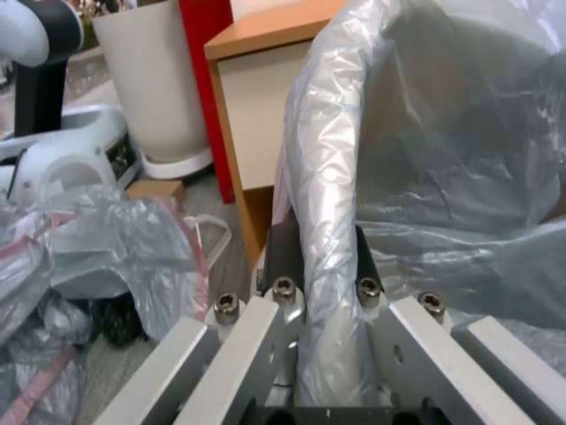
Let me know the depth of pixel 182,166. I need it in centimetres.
108.1 centimetres
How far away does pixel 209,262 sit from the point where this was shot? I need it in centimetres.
79.9 centimetres
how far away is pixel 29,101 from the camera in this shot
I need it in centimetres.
107.2 centimetres
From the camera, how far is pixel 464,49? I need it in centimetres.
13.9 centimetres
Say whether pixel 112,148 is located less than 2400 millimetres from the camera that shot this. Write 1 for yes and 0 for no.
1
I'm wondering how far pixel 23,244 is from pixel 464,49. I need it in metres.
0.753 metres
